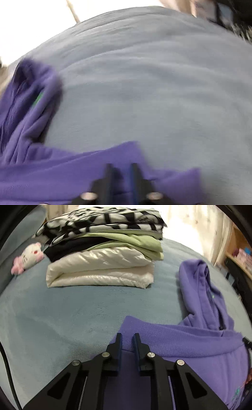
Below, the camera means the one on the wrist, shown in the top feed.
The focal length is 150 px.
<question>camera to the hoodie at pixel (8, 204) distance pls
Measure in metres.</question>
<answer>Roughly 0.100 metres from the viewpoint.</answer>
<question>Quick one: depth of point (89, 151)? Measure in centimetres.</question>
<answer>14.3 centimetres from the camera.</answer>
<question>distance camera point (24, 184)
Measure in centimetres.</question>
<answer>Its depth is about 11.7 centimetres.</answer>
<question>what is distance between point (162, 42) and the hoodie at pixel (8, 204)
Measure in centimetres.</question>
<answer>About 40.0 centimetres.</answer>
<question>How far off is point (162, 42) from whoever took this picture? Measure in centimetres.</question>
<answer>Around 31.5 centimetres.</answer>
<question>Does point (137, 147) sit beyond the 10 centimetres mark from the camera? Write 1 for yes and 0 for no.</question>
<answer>1</answer>
